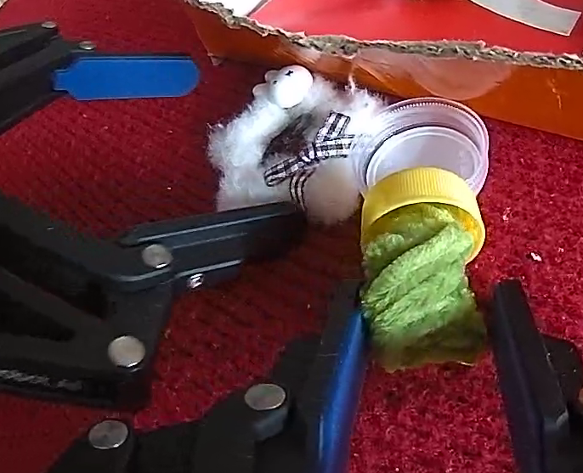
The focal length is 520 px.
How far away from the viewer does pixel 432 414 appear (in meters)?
0.116

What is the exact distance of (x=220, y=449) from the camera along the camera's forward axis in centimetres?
7.2

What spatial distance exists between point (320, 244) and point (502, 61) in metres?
0.075

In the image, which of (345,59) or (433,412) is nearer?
(433,412)

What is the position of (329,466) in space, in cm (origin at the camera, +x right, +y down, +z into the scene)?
(0.4, 3.4, 7.3)

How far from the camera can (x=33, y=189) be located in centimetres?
22.9

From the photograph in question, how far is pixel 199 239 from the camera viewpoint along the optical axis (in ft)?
0.432

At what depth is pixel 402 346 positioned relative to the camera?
10.0 cm

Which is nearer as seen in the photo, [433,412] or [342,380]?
[342,380]

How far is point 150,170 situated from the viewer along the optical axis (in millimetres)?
202

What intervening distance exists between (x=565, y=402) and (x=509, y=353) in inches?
0.65

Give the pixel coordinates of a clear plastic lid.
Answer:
[432, 149]

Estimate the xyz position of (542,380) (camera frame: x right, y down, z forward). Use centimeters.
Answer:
(4.0, 2.5, 7.7)

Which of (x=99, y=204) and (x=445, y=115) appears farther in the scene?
(x=99, y=204)

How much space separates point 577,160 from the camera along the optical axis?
13.4 cm

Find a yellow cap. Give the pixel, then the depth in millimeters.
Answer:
(423, 208), 114 millimeters

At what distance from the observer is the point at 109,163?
21.5 centimetres

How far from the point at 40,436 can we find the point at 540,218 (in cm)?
17.4

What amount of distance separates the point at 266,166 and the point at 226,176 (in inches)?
0.59
